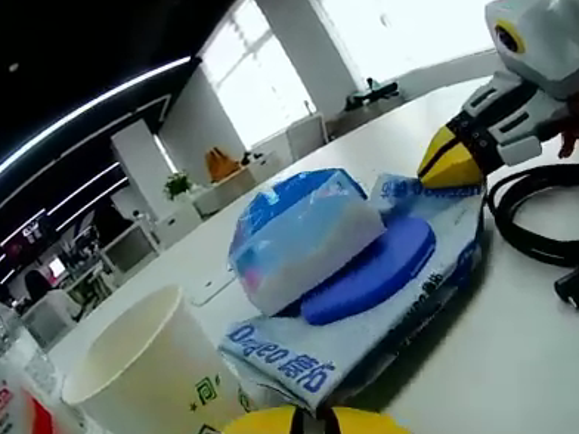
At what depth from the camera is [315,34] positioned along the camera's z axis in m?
2.767

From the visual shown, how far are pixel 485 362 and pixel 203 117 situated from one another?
5706 millimetres

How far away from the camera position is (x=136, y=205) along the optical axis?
18.404ft

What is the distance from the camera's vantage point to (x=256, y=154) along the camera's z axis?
3892mm

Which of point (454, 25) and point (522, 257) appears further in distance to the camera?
point (454, 25)

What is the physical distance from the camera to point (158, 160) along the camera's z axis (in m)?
5.678

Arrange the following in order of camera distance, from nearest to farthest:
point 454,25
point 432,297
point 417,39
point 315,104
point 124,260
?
1. point 432,297
2. point 454,25
3. point 417,39
4. point 124,260
5. point 315,104

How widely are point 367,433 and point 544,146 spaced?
353mm

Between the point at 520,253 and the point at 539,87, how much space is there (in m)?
0.125

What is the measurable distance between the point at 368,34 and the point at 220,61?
261.2 centimetres

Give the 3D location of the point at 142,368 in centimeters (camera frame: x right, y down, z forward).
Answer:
(-5.0, 4.7, 8.6)

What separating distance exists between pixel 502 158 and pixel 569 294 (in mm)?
113

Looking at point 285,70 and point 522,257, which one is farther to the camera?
point 285,70

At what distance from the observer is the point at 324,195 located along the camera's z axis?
19.9 centimetres

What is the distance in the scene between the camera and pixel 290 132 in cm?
254.7

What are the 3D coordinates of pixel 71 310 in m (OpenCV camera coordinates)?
(-1.863, 0.692, 2.090)

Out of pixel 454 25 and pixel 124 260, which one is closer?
pixel 454 25

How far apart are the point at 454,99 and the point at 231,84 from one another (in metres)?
4.099

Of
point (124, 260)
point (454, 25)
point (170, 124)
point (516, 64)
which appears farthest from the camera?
point (170, 124)

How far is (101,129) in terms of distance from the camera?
4.673 metres

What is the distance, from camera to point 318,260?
19.4cm

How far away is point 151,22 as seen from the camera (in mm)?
2911

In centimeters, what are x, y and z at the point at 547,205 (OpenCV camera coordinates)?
(18.5, -1.6, 17.2)
